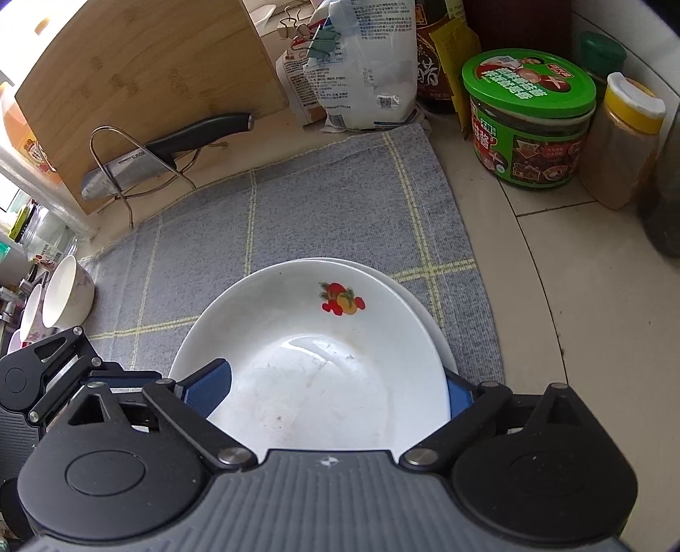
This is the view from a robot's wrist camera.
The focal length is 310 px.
1. Nearer to camera: the spot at (398,420), or the spot at (228,353)? Answer in a sentence.
The closer one is the spot at (398,420).
2. The spot at (267,143) is how far from the camera? Tell me briefly.
Looks like 34 cm.
3. Given 10 cm, is the spot at (400,219) nearer the camera than that? Return a boolean.
false
4. How far does the spot at (400,219) sit from the spot at (529,137)? Tell me briefly.
Straight line: 12 cm.
5. Which of the spot at (283,380) and the spot at (173,334) is at the greater distance from the camera? Answer in a sentence.
The farther one is the spot at (173,334).
6. How far are the spot at (228,353) and the spot at (173,334) from each other? Tell me briefly.
Around 12 cm.
